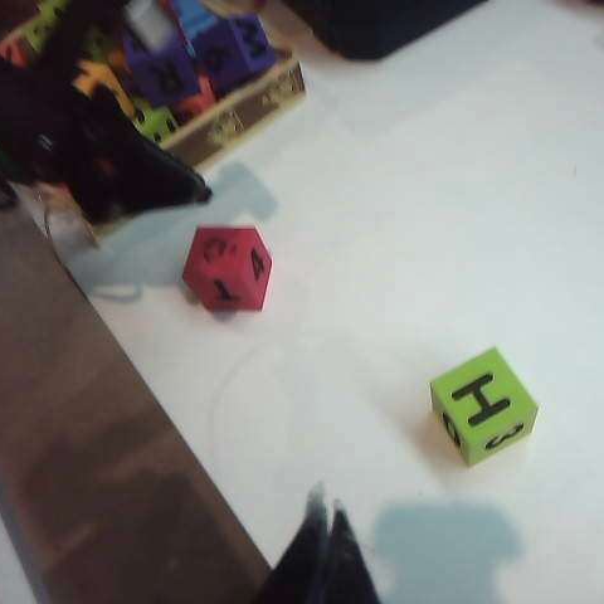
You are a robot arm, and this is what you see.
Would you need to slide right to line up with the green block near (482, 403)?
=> yes
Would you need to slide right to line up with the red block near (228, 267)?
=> no
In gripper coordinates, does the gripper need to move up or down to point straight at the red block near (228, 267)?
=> You'd move down.
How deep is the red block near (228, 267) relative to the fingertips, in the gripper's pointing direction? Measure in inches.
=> About 13.0 inches.
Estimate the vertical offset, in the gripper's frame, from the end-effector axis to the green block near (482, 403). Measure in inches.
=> The gripper should go 6.6 inches down.
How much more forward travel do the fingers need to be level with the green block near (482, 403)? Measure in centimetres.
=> Roughly 21.8 centimetres ahead of the tips.
